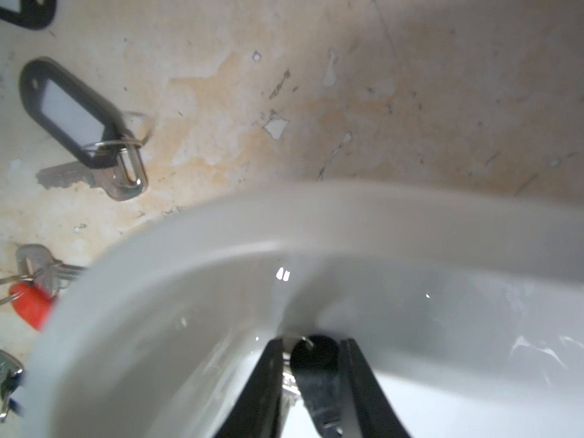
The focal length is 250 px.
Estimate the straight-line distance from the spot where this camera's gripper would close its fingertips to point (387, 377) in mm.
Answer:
35

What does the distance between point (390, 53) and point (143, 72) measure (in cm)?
8.4

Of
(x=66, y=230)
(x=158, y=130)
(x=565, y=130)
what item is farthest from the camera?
(x=66, y=230)

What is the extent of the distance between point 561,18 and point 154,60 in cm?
12.2

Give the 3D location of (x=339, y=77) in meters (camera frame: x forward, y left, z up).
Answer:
(0.076, -0.015, 0.042)

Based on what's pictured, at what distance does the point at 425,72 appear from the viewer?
0.233ft

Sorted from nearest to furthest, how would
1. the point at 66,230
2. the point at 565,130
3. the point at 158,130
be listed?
the point at 565,130, the point at 158,130, the point at 66,230

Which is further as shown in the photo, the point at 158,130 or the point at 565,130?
the point at 158,130

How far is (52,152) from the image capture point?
0.104m

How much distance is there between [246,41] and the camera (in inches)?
3.10

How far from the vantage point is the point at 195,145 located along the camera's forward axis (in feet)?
0.299

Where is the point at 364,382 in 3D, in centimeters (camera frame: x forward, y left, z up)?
(7.1, -2.1, -4.4)

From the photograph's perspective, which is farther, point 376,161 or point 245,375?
point 245,375

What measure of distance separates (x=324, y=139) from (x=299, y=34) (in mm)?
30

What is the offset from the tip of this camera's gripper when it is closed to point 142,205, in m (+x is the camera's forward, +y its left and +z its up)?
(0.006, 0.065, 0.054)

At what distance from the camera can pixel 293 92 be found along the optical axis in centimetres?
8.0

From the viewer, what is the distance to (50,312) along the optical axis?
123mm

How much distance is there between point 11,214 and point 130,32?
0.323 feet

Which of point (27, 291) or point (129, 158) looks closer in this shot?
point (129, 158)

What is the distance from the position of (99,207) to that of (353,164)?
10.6 centimetres

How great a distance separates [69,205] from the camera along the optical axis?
0.110 metres

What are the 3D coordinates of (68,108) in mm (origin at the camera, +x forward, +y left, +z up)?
(97, 86, 40)

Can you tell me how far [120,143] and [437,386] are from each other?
15.1cm

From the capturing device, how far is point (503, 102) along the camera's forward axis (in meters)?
0.069

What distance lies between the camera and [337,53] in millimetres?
74

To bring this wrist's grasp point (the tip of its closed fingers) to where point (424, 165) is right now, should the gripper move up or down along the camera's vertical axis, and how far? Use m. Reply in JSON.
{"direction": "up", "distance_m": 0.065}

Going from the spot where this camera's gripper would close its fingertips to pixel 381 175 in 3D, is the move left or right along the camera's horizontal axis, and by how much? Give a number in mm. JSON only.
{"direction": "right", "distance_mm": 26}
